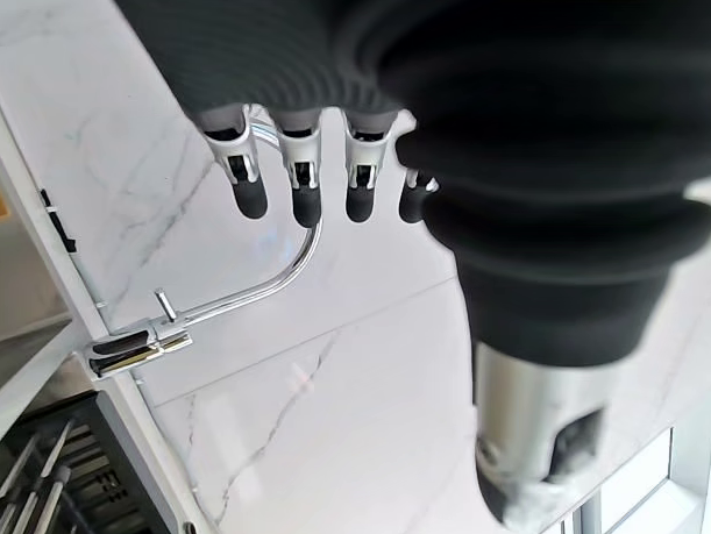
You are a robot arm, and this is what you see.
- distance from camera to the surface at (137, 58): 19.5 in.
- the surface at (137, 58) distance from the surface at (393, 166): 15.8 in.
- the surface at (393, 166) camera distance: 26.4 in.
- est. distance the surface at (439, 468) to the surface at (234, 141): 35.3 in.
